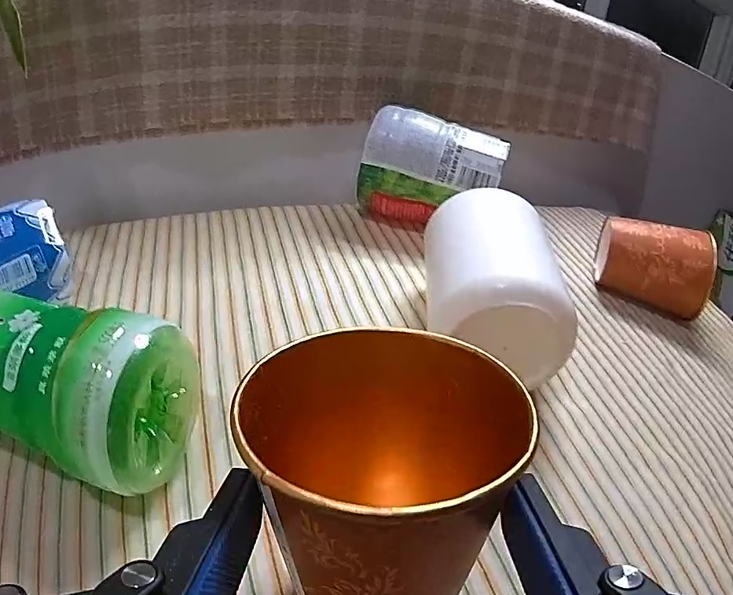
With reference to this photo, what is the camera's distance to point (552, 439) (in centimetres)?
21.8

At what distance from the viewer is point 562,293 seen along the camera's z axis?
204 mm

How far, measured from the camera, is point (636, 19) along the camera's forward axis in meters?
1.268

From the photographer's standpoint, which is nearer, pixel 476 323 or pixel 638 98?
pixel 476 323

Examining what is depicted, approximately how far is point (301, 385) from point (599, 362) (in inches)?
8.36

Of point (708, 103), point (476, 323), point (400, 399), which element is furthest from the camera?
point (708, 103)

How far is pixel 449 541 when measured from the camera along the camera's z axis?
0.090 meters

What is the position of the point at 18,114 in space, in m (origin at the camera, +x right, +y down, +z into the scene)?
(-0.244, -0.140, 0.260)

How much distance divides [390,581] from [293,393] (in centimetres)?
5.8

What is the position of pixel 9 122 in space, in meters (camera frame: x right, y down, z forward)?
(-0.252, -0.136, 0.260)

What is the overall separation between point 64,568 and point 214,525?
107 millimetres

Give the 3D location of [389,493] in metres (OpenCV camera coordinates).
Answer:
(0.007, 0.063, 0.147)

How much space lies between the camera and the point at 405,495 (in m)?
0.146

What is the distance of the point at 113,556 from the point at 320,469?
0.092m

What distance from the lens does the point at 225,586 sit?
0.084m

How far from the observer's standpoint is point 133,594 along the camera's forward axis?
6.5cm

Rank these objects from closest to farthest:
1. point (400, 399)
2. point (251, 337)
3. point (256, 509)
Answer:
point (256, 509), point (400, 399), point (251, 337)

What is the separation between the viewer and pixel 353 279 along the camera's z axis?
11.96 inches

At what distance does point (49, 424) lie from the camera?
5.19 inches

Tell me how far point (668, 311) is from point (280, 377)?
0.317 metres

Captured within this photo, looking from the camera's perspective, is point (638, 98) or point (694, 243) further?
point (638, 98)

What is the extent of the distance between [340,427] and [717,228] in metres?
0.784

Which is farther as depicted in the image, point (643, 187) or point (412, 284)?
point (643, 187)
